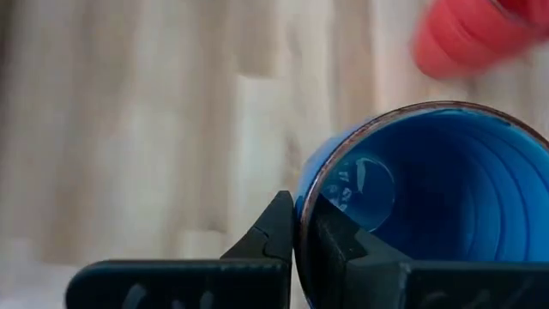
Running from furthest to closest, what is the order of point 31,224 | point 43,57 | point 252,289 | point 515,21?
point 43,57, point 31,224, point 515,21, point 252,289

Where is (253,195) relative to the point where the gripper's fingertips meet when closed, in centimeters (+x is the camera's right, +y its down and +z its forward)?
(-3.1, 1.5, 13.7)

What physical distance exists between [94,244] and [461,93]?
0.363 meters

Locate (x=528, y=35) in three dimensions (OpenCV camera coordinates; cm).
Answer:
(16.2, -7.8, 17.7)

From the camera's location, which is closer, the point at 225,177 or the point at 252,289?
the point at 252,289

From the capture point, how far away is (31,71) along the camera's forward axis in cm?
25.5

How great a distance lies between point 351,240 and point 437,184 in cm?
8.5

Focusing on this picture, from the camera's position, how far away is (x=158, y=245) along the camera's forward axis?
0.781 ft

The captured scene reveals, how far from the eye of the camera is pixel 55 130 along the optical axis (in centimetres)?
24.9

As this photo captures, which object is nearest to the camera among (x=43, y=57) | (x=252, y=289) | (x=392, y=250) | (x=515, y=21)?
(x=252, y=289)

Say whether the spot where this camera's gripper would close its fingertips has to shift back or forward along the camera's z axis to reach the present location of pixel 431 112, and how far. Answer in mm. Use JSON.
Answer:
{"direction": "back", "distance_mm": 30}

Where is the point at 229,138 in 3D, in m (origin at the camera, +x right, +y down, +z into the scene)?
(-0.043, -0.016, 0.253)

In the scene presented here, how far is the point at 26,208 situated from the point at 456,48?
378 millimetres

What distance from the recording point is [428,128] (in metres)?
0.112

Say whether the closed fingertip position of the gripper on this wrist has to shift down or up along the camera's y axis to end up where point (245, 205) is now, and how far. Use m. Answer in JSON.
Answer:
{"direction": "down", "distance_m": 0.024}

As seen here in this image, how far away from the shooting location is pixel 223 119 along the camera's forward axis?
0.838ft

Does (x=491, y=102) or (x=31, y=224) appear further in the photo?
(x=491, y=102)

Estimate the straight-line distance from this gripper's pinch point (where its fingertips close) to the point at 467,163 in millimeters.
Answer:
69

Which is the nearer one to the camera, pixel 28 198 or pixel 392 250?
pixel 392 250

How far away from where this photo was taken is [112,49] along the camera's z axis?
26.1 centimetres

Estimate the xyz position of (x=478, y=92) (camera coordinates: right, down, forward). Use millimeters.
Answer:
(196, -63, 268)

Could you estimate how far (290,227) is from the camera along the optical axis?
0.246 feet

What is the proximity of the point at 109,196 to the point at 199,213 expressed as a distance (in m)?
0.081

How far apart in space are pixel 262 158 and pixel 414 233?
5.68 inches

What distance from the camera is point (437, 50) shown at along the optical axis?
0.227m

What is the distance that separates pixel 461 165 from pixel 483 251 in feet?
0.117

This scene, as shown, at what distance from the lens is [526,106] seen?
26.7 cm
